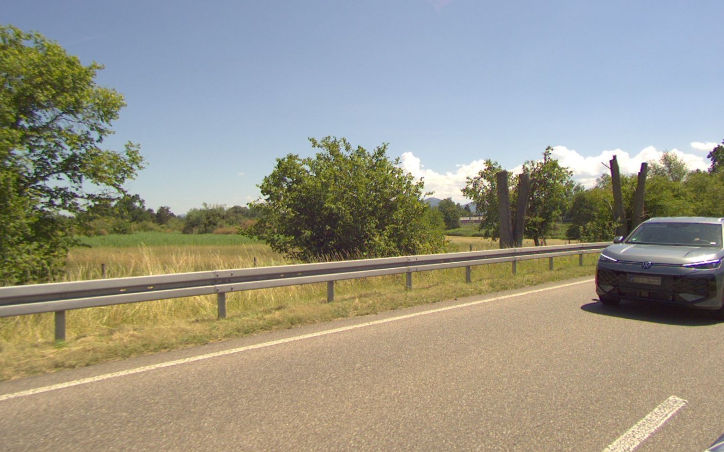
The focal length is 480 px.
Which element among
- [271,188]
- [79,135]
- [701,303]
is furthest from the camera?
[271,188]

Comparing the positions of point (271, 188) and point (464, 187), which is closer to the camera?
point (271, 188)

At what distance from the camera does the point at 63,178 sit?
33.6ft

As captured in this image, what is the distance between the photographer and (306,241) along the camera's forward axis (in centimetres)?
1415

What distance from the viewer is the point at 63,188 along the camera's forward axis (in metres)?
9.80

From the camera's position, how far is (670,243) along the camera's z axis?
323 inches

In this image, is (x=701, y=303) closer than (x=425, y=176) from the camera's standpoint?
Yes

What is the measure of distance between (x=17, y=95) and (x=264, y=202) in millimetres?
7017

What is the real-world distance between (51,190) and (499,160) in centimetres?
4003

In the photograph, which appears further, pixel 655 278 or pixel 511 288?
pixel 511 288

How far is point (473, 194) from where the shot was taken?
4800 centimetres

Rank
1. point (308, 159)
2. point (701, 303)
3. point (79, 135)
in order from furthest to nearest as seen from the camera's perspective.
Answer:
point (308, 159)
point (79, 135)
point (701, 303)

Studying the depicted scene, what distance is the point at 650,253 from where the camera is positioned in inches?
306

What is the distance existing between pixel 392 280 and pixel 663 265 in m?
5.74

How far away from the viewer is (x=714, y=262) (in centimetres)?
745

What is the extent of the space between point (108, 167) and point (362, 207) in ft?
21.6

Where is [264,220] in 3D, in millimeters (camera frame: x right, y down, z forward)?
(-2744, -145, 13207)

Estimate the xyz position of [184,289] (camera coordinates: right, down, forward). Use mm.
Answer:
(-2328, 797, 6150)

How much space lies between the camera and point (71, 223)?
33.7ft

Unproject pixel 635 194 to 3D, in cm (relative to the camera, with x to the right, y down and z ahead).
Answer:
(2142, -242, 3847)

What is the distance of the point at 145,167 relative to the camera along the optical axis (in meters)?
10.9

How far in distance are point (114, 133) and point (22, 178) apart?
2.95 meters

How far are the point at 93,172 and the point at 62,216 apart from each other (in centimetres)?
141
